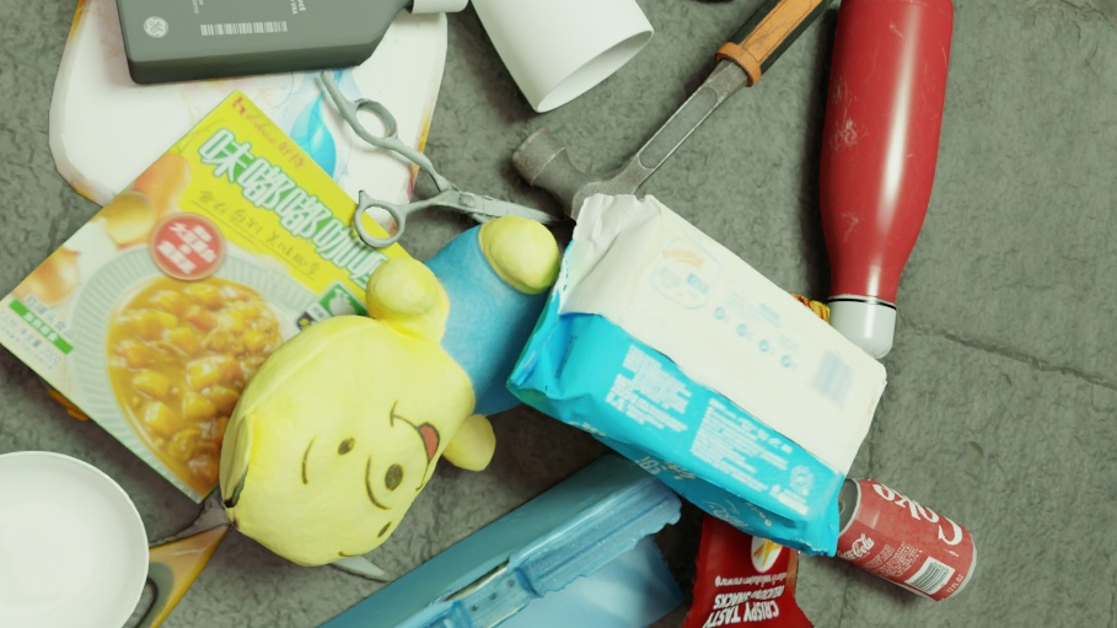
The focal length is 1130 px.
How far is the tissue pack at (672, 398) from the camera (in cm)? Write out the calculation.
Edges: (557, 276), (856, 456)
True size across the view ≈ 17.9 cm
Size in pixels = √((856 − 557)² + (456 − 276)²) = 349 px
Distance = focal length × true size ÷ size in pixels = 1130 × 17.9 ÷ 349 = 58.0 cm
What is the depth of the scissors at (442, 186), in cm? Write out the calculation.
Edges: (319, 73), (547, 224)
True size across the view ≈ 15.3 cm
Size in pixels = √((547 − 319)² + (224 − 73)²) = 273 px
Distance = focal length × true size ÷ size in pixels = 1130 × 15.3 ÷ 273 = 63.3 cm
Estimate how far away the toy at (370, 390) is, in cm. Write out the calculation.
Edges: (227, 518), (559, 250)
True size across the view ≈ 21.6 cm
Size in pixels = √((559 − 227)² + (518 − 250)²) = 427 px
Distance = focal length × true size ÷ size in pixels = 1130 × 21.6 ÷ 427 = 57.2 cm
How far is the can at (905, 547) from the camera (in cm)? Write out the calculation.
Edges: (840, 511), (972, 574)
True size across the view ≈ 9.4 cm
Size in pixels = √((972 − 840)² + (574 − 511)²) = 146 px
Distance = focal length × true size ÷ size in pixels = 1130 × 9.4 ÷ 146 = 72.8 cm
